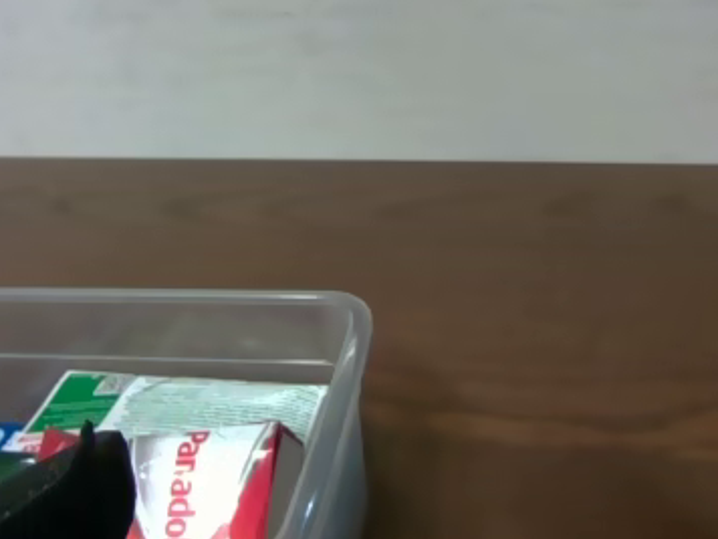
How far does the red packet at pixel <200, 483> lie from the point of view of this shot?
Approximately 21 cm

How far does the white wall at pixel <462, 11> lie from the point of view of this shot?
Approximately 53 cm

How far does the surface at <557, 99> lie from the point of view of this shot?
Approximately 55 cm

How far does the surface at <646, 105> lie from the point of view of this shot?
Approximately 53 cm

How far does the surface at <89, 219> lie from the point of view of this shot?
Approximately 59 cm

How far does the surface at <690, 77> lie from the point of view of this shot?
Approximately 51 cm

